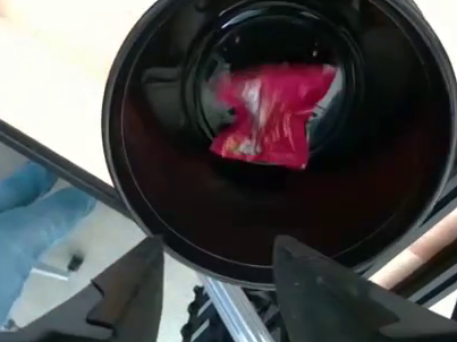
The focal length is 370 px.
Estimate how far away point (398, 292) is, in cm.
30.5
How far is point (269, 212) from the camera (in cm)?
22.9
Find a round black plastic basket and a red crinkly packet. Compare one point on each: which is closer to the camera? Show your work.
Round black plastic basket: pixel (422, 172), depth ≈ 15.8 cm
Red crinkly packet: pixel (269, 114), depth ≈ 24.4 cm
Comparison: 15.8 < 24.4
Closer: round black plastic basket
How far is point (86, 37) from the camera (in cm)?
26.5
